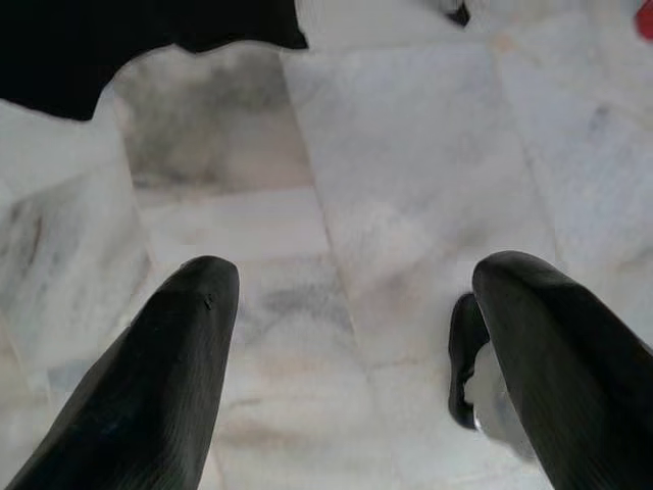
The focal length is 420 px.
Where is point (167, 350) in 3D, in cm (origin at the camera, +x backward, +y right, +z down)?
(-6.2, -2.5, 1.5)

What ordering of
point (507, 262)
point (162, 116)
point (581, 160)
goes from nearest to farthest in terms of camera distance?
point (507, 262), point (581, 160), point (162, 116)

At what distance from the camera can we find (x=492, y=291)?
94 mm

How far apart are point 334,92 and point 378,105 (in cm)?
7.4

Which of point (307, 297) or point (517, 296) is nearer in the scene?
point (517, 296)

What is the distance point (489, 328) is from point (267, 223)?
1.924 feet

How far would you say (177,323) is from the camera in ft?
0.222

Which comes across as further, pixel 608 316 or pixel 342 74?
pixel 342 74

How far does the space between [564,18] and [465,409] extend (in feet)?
1.958

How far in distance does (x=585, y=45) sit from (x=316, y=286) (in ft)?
1.770

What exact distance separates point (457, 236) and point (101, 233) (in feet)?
1.936

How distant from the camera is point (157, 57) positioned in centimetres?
71.7

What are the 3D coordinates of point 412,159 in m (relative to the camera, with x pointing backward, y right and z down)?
(-0.639, 0.120, -0.134)

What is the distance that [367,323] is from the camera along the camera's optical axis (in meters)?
0.630

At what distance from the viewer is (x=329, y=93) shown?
2.181 ft

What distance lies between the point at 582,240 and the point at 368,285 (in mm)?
314

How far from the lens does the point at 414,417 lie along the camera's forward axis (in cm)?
61.0

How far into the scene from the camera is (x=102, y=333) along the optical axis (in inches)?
27.43

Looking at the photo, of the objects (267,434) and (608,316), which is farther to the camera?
(267,434)

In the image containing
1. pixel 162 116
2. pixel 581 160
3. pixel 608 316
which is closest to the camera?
pixel 608 316

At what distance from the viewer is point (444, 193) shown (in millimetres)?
629

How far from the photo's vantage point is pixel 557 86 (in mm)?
620

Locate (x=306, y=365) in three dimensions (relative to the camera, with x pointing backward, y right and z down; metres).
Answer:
(-0.639, -0.043, 0.182)
